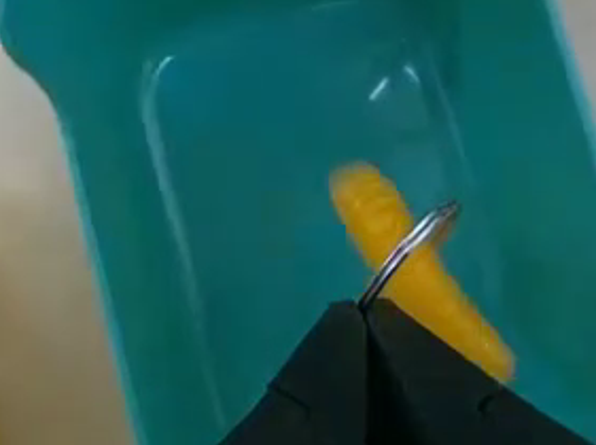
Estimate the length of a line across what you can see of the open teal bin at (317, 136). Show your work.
Actual size ≈ 10.3 cm
Edges: (96, 273), (585, 112)
Size in the image = √((585 − 96)² + (273 − 112)²) = 515 px
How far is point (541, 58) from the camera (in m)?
0.130
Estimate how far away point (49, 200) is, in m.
0.189
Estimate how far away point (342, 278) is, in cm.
18.2
